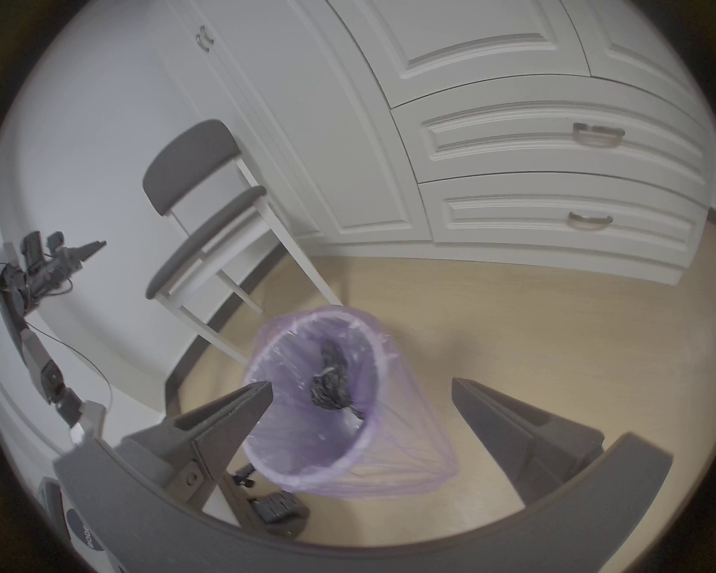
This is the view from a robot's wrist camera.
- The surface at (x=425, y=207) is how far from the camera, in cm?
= 46.7
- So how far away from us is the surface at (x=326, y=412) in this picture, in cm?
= 28.1
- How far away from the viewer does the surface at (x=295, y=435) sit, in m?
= 0.225
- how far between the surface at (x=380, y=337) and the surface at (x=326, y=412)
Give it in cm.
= 18.0
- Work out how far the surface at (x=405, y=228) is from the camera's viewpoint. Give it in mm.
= 560
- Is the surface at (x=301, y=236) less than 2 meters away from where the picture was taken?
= Yes
